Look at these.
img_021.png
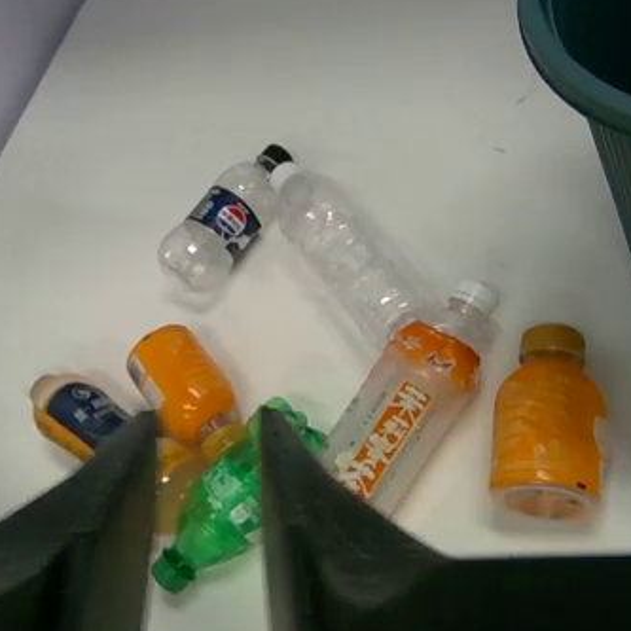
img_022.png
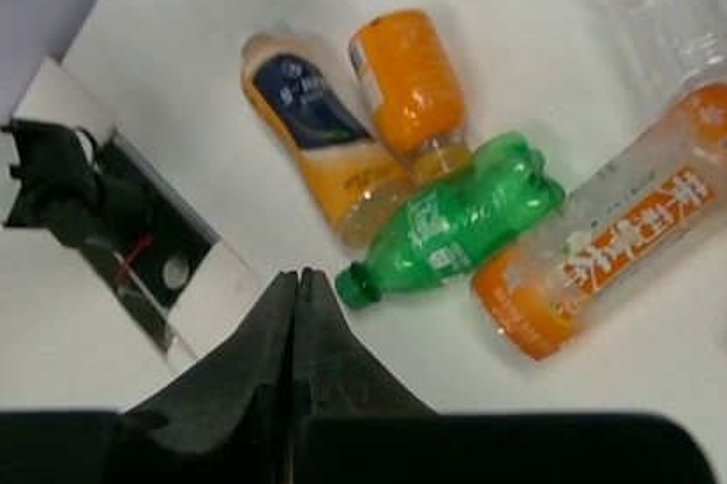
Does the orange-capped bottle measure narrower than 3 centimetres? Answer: No.
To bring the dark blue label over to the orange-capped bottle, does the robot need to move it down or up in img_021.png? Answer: Down.
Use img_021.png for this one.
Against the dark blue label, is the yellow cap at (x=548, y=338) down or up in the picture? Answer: Down.
